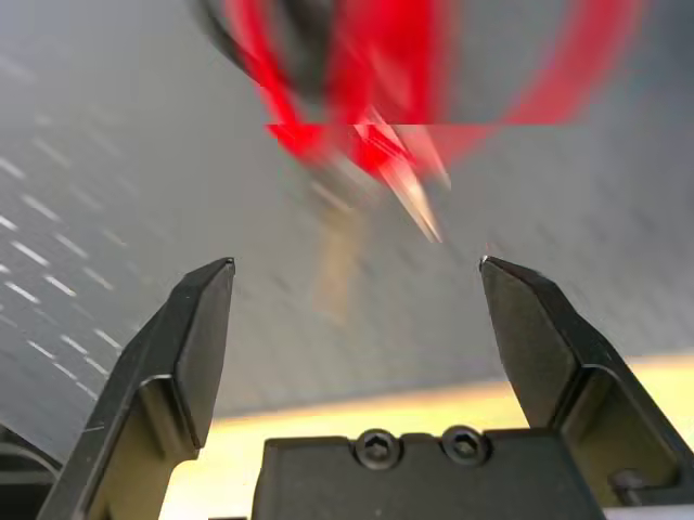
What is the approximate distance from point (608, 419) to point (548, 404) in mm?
13

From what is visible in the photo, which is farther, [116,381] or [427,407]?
[427,407]

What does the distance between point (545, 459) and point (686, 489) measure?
0.068ft

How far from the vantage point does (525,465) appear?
0.194ft

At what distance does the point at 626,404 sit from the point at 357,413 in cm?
28.3

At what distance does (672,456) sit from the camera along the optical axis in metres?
0.064

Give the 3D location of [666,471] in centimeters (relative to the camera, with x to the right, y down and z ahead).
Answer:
(4.9, 3.2, 6.5)

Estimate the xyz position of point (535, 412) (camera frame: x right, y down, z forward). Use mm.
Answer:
(43, 34, 96)

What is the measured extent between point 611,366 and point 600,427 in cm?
1.2

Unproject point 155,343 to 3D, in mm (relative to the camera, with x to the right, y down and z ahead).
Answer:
(-38, 16, 84)

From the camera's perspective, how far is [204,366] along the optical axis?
0.310ft

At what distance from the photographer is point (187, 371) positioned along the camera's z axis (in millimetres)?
83

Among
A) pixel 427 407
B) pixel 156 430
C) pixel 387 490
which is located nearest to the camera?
pixel 387 490

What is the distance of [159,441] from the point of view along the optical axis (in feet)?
0.265

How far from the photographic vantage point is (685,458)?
0.064 m

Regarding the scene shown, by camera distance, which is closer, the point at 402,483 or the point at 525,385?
the point at 402,483

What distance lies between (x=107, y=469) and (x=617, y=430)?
8.5 centimetres

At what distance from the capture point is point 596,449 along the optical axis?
0.082 meters

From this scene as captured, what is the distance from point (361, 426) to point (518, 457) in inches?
11.41

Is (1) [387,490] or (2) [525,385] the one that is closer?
(1) [387,490]

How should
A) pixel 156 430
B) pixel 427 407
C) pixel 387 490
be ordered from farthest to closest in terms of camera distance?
1. pixel 427 407
2. pixel 156 430
3. pixel 387 490

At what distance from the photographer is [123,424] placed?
69 mm

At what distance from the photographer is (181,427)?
0.277ft
